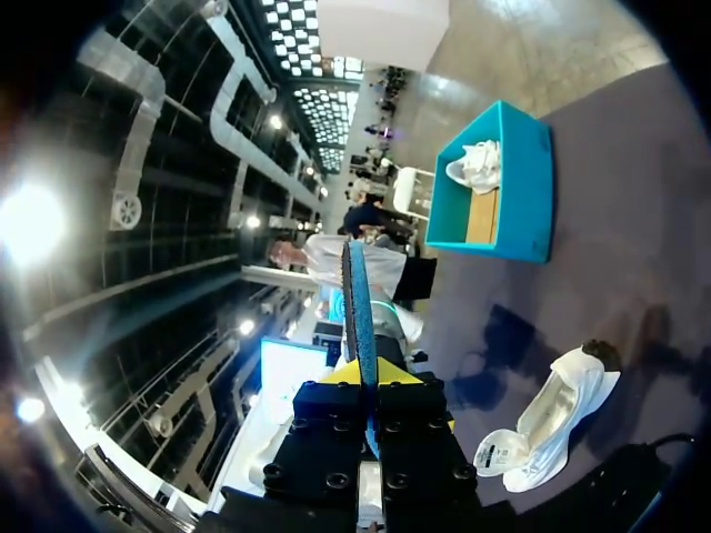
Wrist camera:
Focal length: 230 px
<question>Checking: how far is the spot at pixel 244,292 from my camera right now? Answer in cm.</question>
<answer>575.9</answer>
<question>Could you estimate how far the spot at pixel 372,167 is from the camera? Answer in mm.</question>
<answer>6390</answer>
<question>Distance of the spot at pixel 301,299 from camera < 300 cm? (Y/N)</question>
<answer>N</answer>
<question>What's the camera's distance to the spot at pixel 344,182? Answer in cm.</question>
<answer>667.3</answer>
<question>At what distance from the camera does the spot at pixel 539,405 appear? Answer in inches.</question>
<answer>9.0</answer>
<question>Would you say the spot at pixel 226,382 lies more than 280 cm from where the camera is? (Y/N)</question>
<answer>Y</answer>
